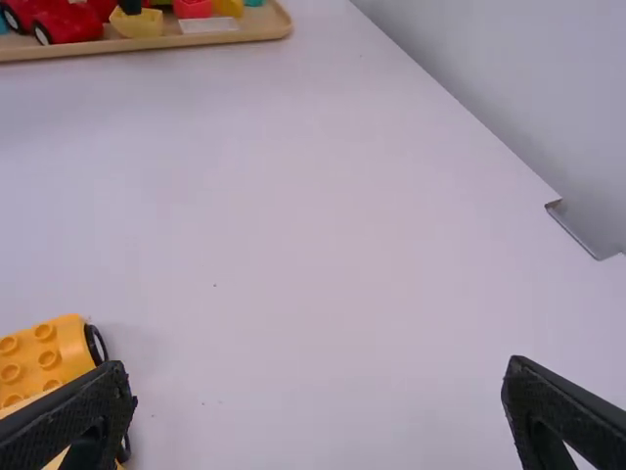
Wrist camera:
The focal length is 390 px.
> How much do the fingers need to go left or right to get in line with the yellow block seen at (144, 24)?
For the yellow block seen at (144, 24): 18.4cm to the left.
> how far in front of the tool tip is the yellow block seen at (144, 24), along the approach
It's 39.4cm.
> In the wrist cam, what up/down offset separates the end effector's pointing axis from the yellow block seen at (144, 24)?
Jog 10.2cm up.
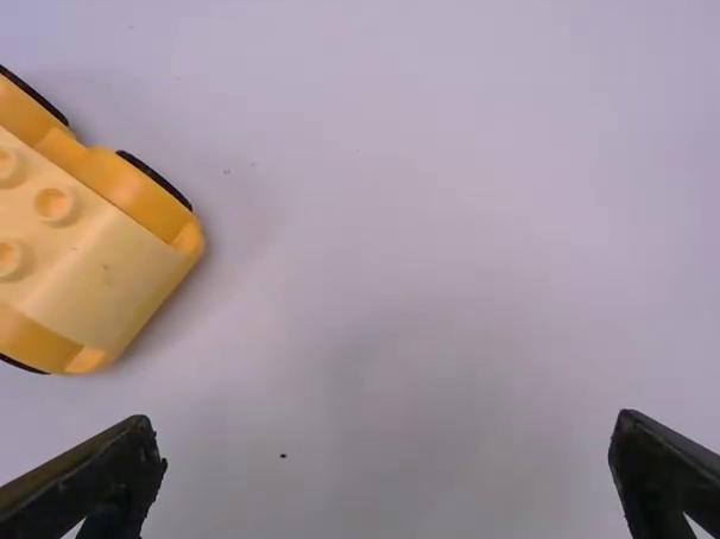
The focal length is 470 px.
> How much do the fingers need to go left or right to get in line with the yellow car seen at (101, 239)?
For the yellow car seen at (101, 239): 7.0cm to the left.
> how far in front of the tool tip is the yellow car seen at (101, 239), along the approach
It's 3.6cm.
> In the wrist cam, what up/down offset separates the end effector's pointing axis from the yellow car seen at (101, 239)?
Jog 2.9cm up.
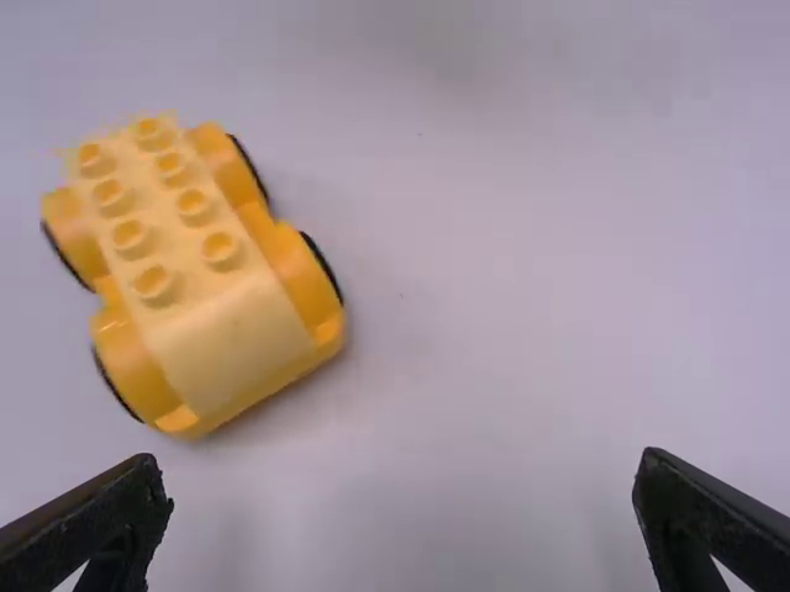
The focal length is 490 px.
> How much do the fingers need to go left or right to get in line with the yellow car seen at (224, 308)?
For the yellow car seen at (224, 308): 4.1cm to the left.
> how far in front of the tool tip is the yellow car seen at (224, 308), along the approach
It's 3.0cm.
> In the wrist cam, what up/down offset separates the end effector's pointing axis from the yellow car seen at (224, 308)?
Jog 2.2cm up.
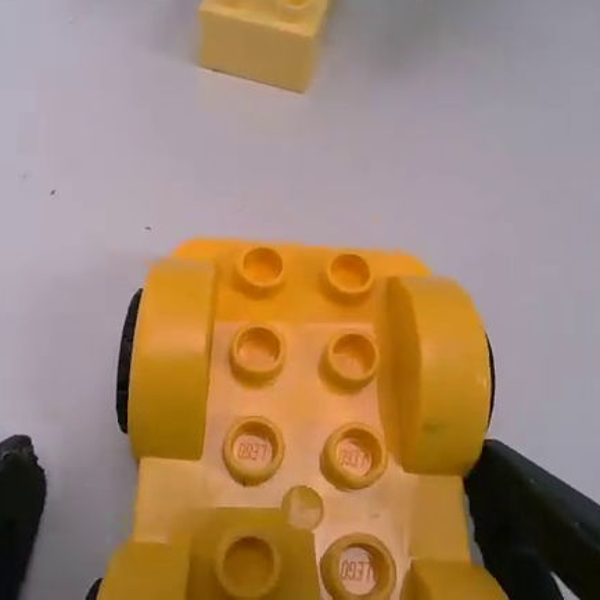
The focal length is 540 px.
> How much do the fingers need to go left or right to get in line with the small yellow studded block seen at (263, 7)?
For the small yellow studded block seen at (263, 7): 0.3cm to the right.
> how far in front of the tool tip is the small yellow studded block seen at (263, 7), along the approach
It's 8.8cm.
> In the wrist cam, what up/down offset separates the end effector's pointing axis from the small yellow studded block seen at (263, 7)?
Jog 7.3cm up.
